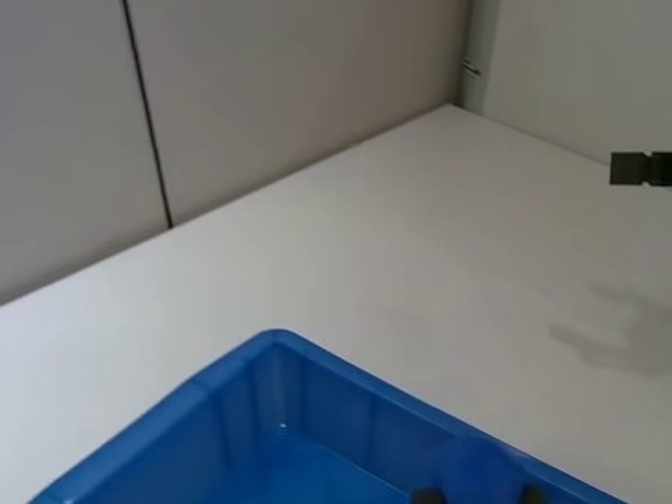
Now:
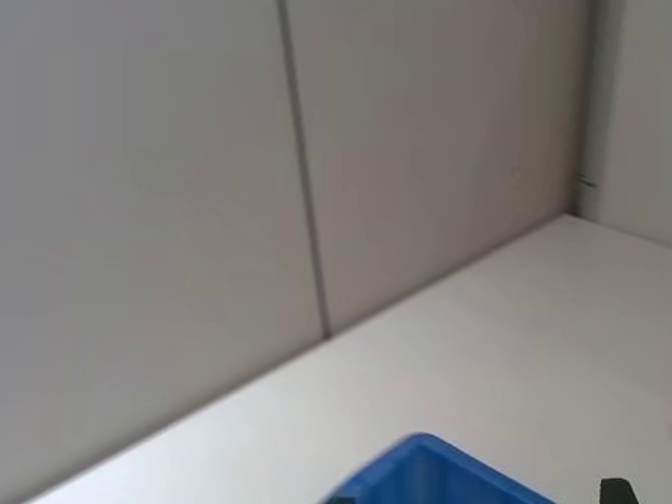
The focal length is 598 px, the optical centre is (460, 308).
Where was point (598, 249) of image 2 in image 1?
[481, 144]
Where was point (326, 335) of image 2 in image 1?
[170, 224]
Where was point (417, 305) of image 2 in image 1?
[279, 193]
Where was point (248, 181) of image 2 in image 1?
[44, 10]
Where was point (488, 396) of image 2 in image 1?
[358, 292]
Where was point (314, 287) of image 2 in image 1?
[150, 162]
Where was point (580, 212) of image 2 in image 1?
[464, 102]
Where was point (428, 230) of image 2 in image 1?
[292, 106]
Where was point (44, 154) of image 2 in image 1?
out of view
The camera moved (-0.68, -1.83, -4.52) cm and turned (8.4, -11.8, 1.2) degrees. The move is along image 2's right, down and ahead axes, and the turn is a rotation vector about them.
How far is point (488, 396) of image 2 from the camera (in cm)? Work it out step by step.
Same point in image 1: (358, 292)
Lens distortion: small
Corrected for the turn = (358, 292) rotated by (-8.4, 11.8, -1.2) degrees = (483, 381)
Parallax in y = 381 - 396 = -15 px
Pixels from centre = 381 - 308 = 73 px
Depth = (focal length * move down - pixels from centre * move ahead) / parallax = (598 * (-1.83) - 73 * (-4.52)) / (-15) = (-1094.34 - (-329.96)) / (-15) = -764.38 / (-15) = 51.0 cm
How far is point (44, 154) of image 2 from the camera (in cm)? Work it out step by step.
Same point in image 1: out of view, so can't triangulate
Depth by eye ≈ 35.0 cm
